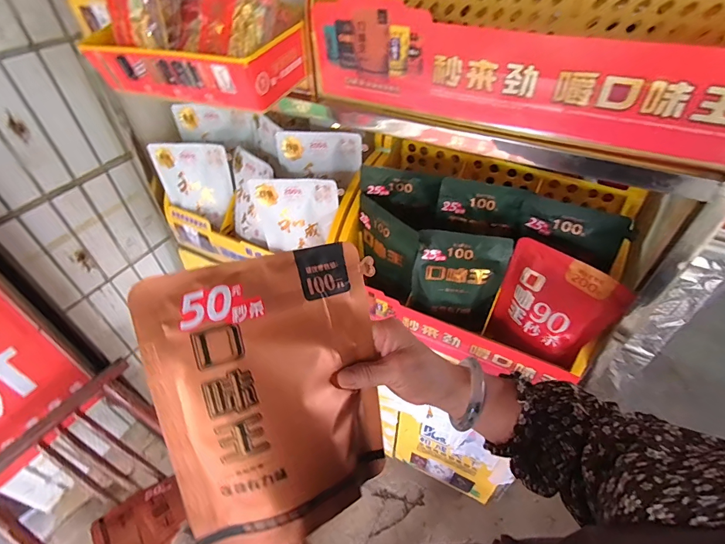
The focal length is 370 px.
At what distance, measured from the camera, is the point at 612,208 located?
671 mm

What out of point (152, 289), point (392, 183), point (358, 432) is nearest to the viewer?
point (152, 289)

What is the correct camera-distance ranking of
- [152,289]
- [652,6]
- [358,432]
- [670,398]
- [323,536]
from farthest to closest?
1. [670,398]
2. [323,536]
3. [652,6]
4. [358,432]
5. [152,289]

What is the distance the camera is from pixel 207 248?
3.034 ft

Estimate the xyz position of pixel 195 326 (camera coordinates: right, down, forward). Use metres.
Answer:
(-0.115, 0.037, 0.259)

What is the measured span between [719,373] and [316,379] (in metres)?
1.481

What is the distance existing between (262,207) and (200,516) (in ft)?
1.858

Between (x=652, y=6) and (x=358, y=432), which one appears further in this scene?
(x=652, y=6)

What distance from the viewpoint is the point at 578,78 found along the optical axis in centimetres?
37.3

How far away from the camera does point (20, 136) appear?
712 millimetres

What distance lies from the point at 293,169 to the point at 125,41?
0.335 m

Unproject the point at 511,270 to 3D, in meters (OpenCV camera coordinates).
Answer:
(0.248, -0.003, 0.622)

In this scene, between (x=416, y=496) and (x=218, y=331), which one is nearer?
(x=218, y=331)

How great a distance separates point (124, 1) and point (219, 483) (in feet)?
1.856

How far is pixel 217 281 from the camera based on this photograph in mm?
271

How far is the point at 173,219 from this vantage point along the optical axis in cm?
91.4

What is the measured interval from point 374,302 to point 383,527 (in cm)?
75.0

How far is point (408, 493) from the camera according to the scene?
1.111m

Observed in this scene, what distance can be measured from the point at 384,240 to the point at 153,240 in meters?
0.705

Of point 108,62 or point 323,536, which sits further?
point 323,536

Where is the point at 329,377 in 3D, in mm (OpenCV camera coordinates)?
(-28, 87, 311)

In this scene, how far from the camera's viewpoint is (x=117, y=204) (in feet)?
2.998

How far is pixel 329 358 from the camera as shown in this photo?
312 mm
